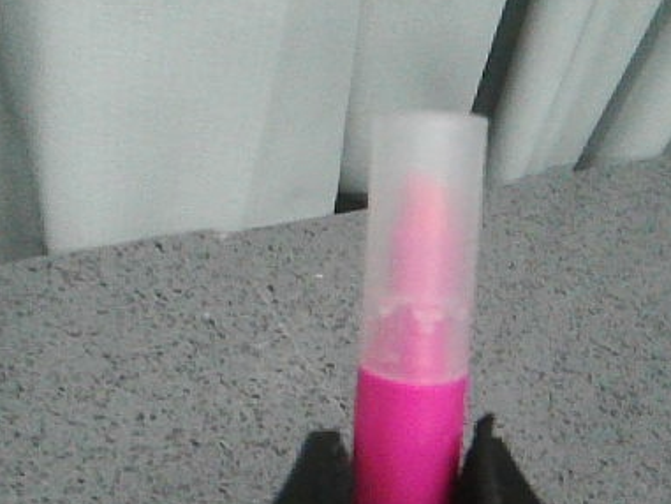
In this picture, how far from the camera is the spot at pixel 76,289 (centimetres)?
32.6 centimetres
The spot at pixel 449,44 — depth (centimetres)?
39.7 centimetres
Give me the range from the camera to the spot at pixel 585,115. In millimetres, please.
481 millimetres
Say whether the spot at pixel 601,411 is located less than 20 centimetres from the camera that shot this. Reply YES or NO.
NO
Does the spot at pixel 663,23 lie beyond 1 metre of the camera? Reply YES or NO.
NO
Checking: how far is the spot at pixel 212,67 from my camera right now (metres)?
0.310 metres
